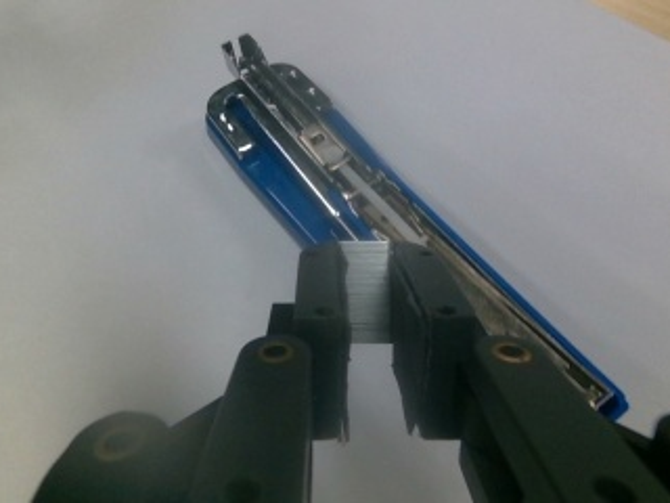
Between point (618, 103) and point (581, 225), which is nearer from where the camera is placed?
point (581, 225)

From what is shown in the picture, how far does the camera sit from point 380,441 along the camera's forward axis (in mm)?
156

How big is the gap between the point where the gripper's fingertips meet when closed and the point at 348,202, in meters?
0.062

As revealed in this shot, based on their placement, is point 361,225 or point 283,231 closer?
point 361,225

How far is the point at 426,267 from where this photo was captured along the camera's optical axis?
91 millimetres

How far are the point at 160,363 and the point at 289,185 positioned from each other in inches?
3.58

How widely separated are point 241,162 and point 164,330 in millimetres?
82

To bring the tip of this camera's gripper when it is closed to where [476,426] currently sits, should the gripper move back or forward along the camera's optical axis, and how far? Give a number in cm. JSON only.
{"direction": "back", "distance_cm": 4.3}

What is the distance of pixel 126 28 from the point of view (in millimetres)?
295

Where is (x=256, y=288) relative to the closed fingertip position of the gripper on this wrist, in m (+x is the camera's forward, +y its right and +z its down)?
(0.077, -0.039, 0.009)

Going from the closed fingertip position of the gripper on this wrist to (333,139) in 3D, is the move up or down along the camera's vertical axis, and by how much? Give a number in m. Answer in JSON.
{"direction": "up", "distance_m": 0.052}

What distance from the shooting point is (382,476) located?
0.150 metres

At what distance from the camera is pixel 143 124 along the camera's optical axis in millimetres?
247

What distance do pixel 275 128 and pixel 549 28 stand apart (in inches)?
6.72

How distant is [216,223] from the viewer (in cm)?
20.8

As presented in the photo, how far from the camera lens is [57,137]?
0.816ft

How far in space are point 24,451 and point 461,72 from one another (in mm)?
262

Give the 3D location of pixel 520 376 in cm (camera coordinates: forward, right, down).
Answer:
(6.4, 2.6, 1.7)

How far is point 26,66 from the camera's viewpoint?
0.285m

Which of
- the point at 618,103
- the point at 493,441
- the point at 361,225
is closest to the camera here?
the point at 493,441

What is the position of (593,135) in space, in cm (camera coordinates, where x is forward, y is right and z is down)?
(21.4, 12.0, -5.4)

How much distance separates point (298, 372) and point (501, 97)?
0.211m

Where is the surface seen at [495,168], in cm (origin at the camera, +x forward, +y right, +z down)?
(20.9, 7.3, -3.8)

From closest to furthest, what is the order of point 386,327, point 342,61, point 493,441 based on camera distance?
point 493,441 < point 386,327 < point 342,61

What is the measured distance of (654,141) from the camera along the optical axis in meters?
0.209

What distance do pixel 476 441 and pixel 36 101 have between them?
0.305 meters

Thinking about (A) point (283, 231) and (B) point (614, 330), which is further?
(A) point (283, 231)
